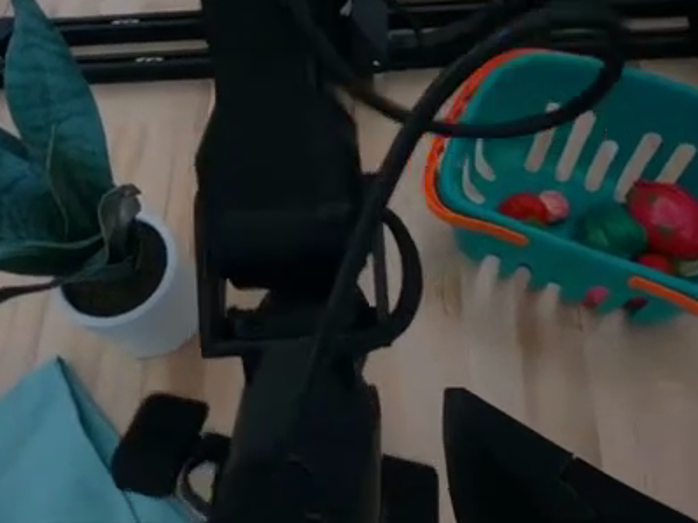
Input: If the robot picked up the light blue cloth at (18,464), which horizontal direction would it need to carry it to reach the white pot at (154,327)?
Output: right
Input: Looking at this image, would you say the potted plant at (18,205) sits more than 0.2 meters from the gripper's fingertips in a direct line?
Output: yes
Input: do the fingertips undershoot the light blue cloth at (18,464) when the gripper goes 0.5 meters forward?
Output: no
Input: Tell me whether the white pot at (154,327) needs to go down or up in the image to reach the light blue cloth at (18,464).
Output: down
